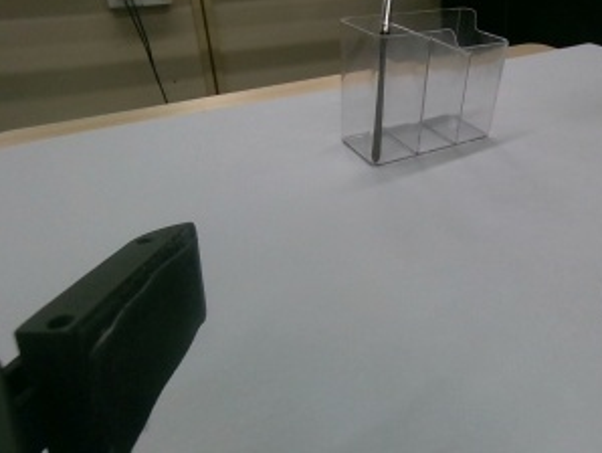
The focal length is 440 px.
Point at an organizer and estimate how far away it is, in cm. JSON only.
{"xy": [441, 65], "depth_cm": 32.8}
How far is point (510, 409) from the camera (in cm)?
18.5
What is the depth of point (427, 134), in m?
0.36
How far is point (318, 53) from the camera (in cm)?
167.0
